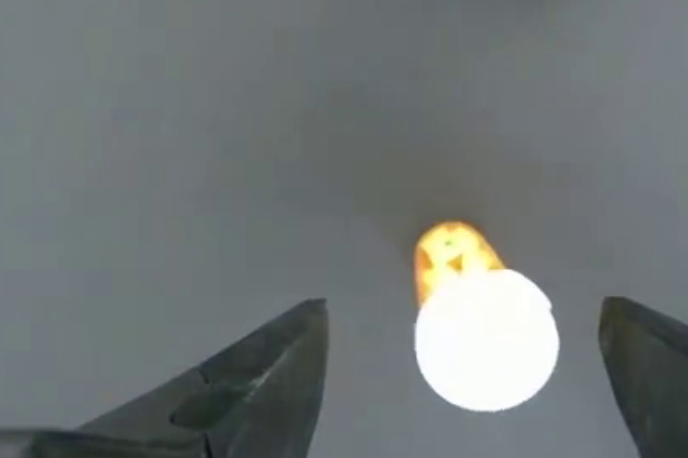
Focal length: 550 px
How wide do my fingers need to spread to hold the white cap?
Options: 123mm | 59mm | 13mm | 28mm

28mm

